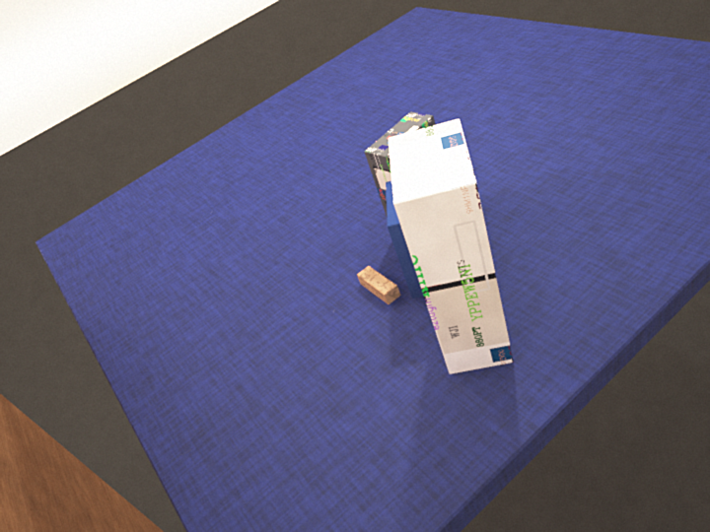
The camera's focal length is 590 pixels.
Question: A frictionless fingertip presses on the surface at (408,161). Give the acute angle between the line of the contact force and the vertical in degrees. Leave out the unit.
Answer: 0

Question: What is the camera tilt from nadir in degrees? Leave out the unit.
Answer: 51

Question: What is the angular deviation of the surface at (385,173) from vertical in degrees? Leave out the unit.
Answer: 0

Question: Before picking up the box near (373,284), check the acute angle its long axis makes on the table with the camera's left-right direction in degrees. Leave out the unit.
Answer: 54

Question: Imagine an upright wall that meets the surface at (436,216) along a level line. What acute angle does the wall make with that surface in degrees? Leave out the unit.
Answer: 0

